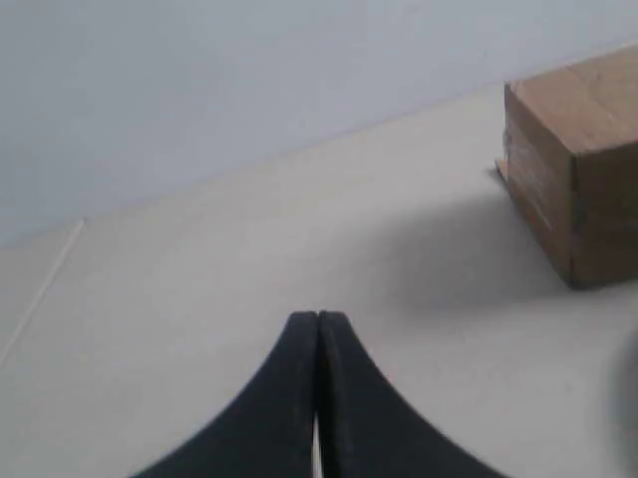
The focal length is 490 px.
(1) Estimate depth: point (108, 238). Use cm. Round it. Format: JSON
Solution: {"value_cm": 65}
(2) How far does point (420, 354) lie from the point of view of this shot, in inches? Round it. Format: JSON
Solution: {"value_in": 13}
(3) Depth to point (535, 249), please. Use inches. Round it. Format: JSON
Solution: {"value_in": 15}
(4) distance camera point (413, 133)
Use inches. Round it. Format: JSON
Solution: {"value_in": 24}
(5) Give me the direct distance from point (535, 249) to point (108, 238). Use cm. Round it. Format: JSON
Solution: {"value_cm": 51}
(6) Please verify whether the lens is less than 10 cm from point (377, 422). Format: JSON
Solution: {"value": true}
